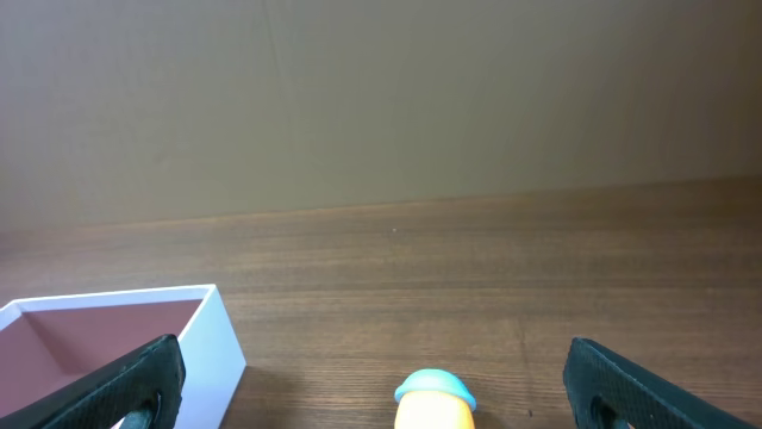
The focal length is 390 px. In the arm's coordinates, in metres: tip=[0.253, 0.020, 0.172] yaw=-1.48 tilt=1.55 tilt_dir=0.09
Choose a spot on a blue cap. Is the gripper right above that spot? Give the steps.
Blue cap: pixel (426, 380)
Where the gripper would land: below the picture
Error right in the picture ≈ 0.014 m
Error up in the picture ≈ 0.114 m
Picture right, in the arm's axes = (cos(yaw), sin(yaw)) = (cos(-1.48), sin(-1.48)) = (0.091, -0.996)
Picture up, in the arm's axes = (-sin(yaw), cos(yaw)) = (0.996, 0.091)
Move = error right · picture right + error up · picture up = 0.014 · (0.091, -0.996) + 0.114 · (0.996, 0.091) = (0.115, -0.004) m
Goal = tip + move = (0.253, 0.020) + (0.115, -0.004) = (0.368, 0.016) m
Distance to move = √(0.115² + (-0.004)²) = 0.115 m
Lined up (within 0.02 m)? 0.115 ≥ 0.02, so no
